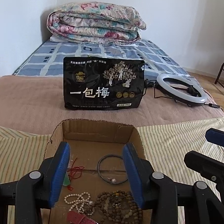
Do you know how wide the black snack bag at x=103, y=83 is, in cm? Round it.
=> 15 cm
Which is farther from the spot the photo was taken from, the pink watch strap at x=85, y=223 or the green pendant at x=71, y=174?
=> the green pendant
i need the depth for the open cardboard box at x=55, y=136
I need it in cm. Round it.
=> 29 cm
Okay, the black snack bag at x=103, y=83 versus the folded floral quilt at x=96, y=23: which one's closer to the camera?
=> the black snack bag
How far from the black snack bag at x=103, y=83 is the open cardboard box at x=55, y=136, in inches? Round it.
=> 8 in
